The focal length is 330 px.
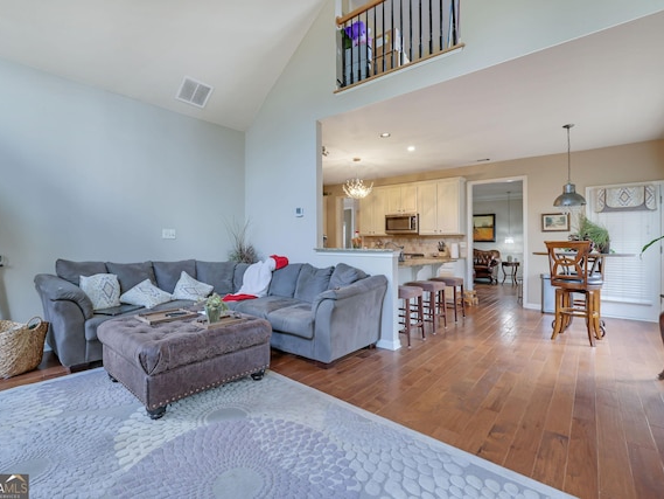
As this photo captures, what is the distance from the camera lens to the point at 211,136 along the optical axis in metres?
4.97

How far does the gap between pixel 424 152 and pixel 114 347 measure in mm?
5002

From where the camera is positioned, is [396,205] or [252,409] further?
[396,205]

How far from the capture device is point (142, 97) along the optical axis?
4.17 meters

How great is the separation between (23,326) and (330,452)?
9.58ft

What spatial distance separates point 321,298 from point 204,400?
4.00ft

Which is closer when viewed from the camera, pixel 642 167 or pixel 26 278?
pixel 26 278

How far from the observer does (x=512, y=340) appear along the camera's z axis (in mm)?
3842

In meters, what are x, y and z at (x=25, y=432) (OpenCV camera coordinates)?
(-1.84, 1.09, 1.92)

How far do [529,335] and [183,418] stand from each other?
12.8 feet

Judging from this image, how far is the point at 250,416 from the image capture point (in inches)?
83.8

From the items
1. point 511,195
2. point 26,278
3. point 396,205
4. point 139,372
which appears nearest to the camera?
point 139,372

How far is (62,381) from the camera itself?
265 cm

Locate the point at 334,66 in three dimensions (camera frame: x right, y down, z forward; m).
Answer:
(0.02, -2.28, 4.04)

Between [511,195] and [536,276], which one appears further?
[511,195]

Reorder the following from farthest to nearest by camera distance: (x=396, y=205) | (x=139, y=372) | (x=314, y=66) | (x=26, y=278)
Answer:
(x=396, y=205), (x=314, y=66), (x=26, y=278), (x=139, y=372)

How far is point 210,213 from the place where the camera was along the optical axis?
496 cm

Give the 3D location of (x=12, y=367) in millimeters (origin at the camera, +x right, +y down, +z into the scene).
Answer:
(-2725, 1003, 2731)

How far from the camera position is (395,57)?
13.3 feet

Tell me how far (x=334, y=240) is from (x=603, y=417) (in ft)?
23.0

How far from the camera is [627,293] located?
5.04 m

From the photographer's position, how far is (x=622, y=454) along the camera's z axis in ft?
5.83

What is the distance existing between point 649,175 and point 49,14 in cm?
768
